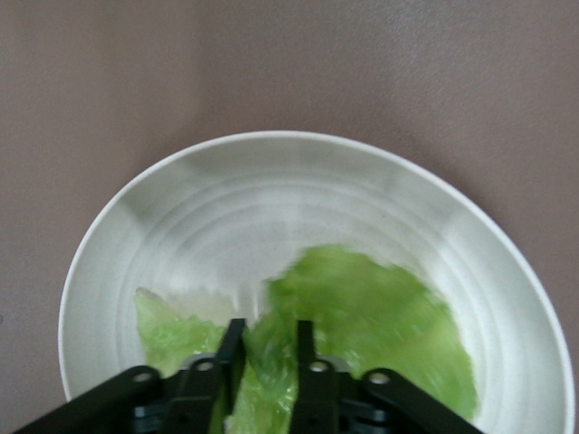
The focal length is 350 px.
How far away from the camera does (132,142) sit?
182mm

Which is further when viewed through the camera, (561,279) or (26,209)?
(26,209)

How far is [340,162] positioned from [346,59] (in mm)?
49

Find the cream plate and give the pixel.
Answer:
[270, 208]

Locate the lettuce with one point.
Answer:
(380, 316)

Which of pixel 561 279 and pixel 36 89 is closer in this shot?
pixel 561 279

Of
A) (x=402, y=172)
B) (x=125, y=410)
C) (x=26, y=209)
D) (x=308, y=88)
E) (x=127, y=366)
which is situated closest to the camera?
(x=125, y=410)

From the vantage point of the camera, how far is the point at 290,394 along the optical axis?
5.71 inches

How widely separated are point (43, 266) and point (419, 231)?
0.211 metres

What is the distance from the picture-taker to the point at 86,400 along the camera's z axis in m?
0.102

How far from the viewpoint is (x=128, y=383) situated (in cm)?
10.8

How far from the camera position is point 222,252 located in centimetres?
17.0

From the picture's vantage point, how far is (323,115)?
0.526 ft

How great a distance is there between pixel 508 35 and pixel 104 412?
195 millimetres

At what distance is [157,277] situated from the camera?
17.5cm

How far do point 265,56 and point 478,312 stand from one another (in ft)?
0.479

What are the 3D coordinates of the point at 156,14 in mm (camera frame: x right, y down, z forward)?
(-65, -100, 168)

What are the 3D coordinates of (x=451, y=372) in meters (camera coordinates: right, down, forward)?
(0.065, 0.061, 0.141)

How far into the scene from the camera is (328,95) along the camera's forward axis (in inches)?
6.24
